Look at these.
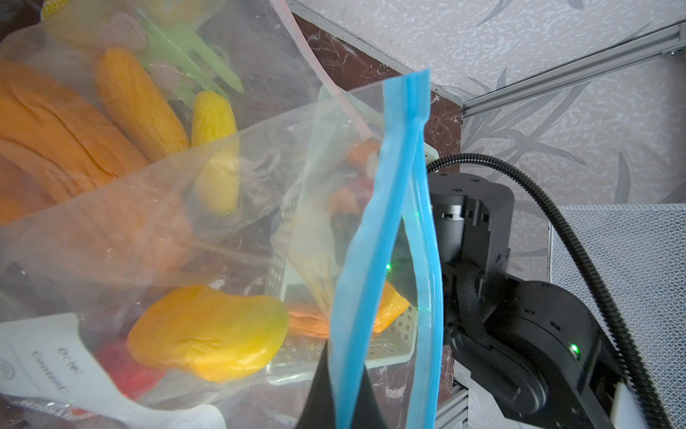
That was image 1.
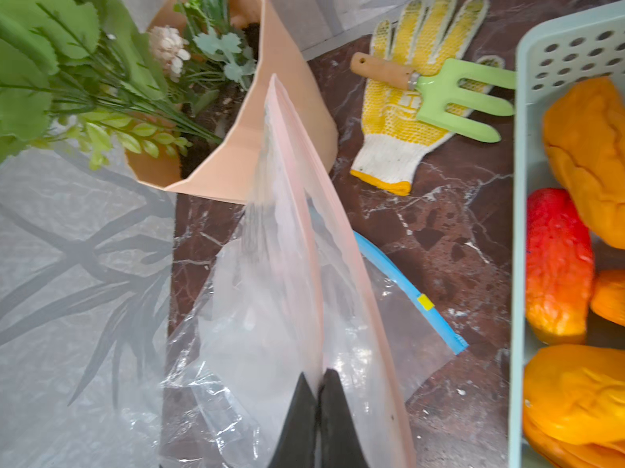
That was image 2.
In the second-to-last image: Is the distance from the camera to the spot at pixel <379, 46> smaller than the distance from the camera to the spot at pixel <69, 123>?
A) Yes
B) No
B) No
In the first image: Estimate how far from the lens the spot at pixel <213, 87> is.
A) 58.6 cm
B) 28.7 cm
B) 28.7 cm
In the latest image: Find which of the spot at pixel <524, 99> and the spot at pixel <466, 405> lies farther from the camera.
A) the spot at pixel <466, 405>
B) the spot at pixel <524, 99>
A) the spot at pixel <466, 405>
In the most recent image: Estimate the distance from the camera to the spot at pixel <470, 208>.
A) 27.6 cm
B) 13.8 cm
A) 27.6 cm
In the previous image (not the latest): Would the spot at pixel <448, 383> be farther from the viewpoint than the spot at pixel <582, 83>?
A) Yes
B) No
A) Yes
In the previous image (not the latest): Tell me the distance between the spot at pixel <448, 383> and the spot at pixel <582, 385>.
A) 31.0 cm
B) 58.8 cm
B) 58.8 cm
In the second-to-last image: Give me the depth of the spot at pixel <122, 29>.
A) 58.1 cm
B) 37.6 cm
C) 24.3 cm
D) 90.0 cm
C) 24.3 cm
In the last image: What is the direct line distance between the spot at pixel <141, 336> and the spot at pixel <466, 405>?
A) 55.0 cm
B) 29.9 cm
A) 55.0 cm
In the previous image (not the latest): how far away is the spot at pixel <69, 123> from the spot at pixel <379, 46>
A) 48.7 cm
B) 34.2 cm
A) 48.7 cm
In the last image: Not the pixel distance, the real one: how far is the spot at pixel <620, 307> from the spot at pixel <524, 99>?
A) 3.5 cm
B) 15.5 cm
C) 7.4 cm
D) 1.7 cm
B) 15.5 cm
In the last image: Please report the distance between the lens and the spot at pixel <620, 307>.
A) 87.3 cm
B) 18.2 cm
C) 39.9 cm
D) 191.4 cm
B) 18.2 cm
